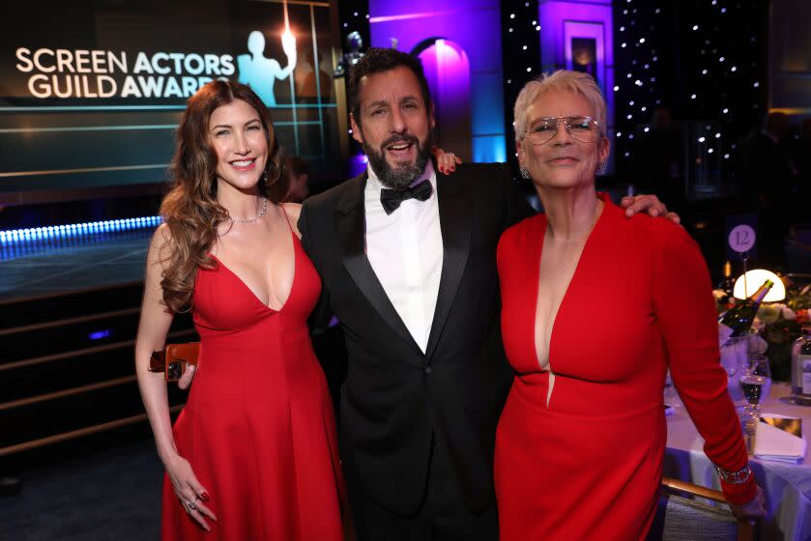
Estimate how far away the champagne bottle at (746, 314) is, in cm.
253.5
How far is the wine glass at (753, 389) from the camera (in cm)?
212.9
